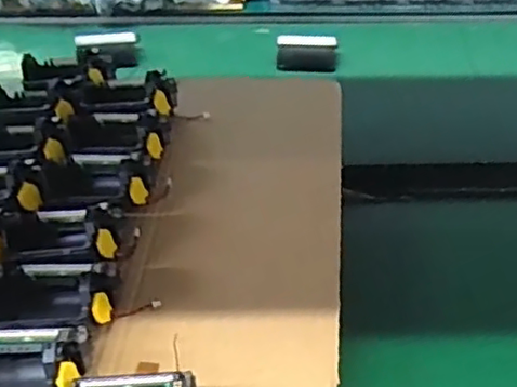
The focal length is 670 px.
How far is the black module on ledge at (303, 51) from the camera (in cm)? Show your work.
Edge pixels: (276, 52), (337, 54)
Real size ≈ 7.0 cm
Size in pixels = sqrt((337 - 276)^2 + (54 - 52)^2) = 61 px
Depth = focal length * real size / size in pixels = 670 * 7.0 / 61 = 76.9 cm
